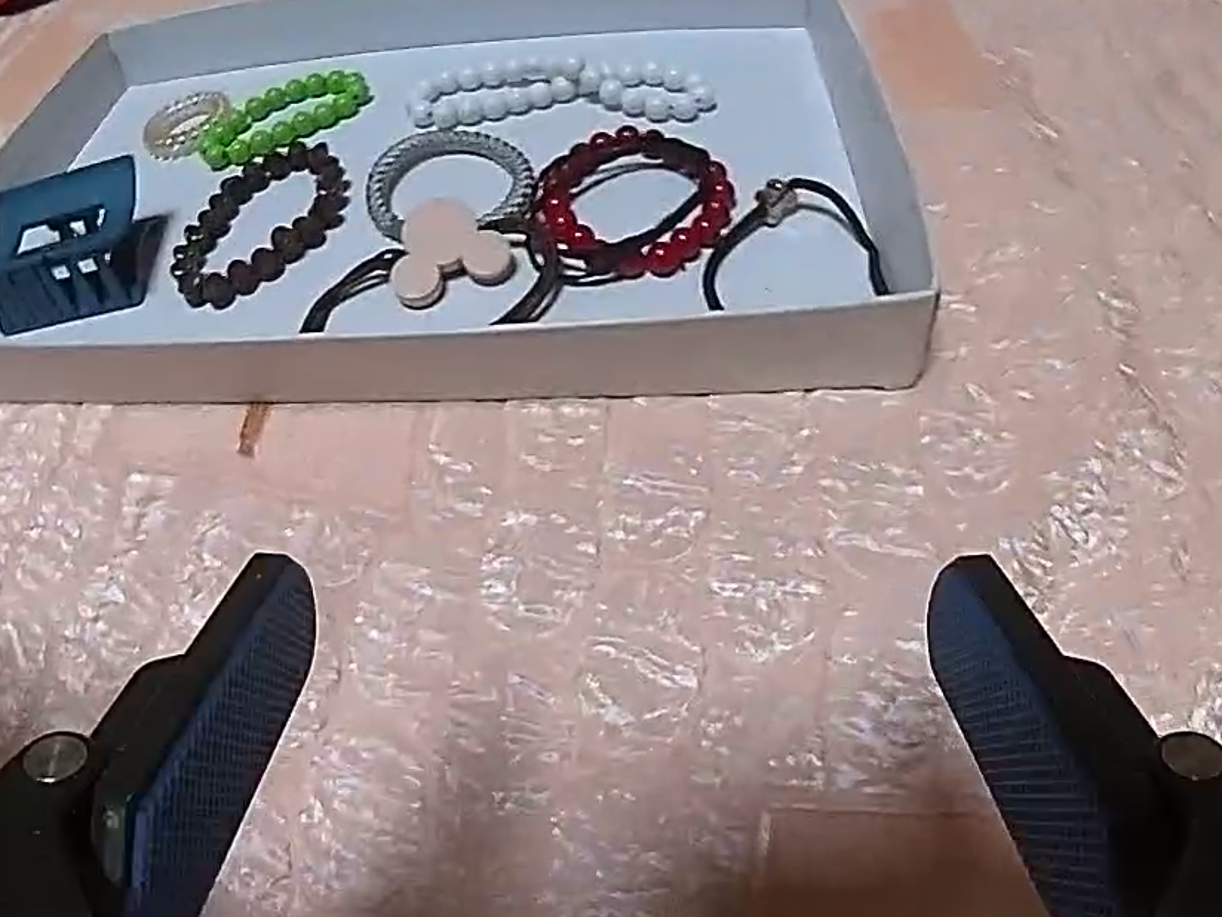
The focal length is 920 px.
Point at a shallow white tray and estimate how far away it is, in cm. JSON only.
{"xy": [423, 365], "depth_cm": 23.2}
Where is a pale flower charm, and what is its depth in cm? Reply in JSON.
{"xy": [445, 261], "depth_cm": 27.2}
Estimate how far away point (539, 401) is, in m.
0.244
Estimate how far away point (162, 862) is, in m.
0.064
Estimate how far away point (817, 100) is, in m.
0.336
